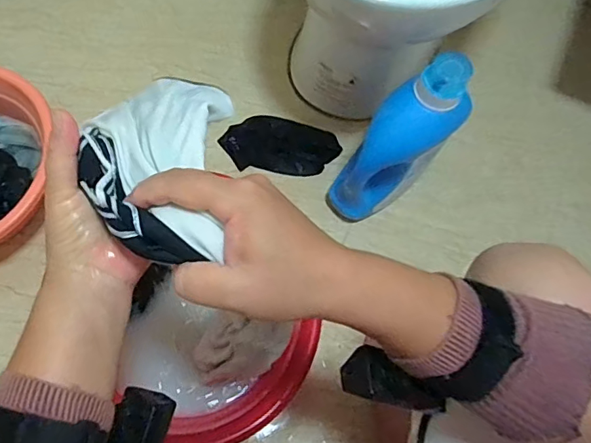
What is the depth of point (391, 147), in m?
0.71
